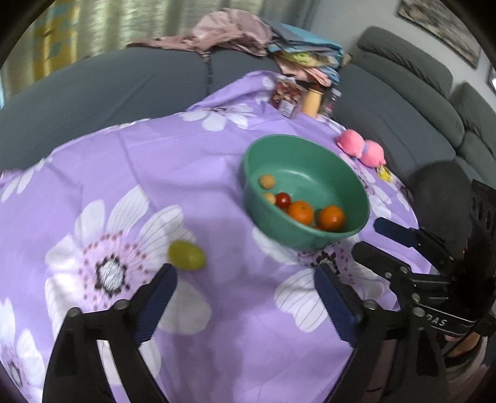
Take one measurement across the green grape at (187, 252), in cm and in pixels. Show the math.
True size ≈ 3.3 cm
Opposite edges: (185, 270), (189, 241)
Size in the image = √((189 - 185)² + (270 - 241)²) = 29 px
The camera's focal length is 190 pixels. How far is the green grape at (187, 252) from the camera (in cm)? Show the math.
Depth = focal length · true size / size in the image = 190 · 3.3 / 29 = 21.6 cm
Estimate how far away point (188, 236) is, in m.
0.233
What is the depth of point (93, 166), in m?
0.274
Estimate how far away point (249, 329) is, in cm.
18.5
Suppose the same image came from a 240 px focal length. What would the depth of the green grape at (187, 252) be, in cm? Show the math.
Depth = focal length · true size / size in the image = 240 · 3.3 / 29 = 27.3 cm
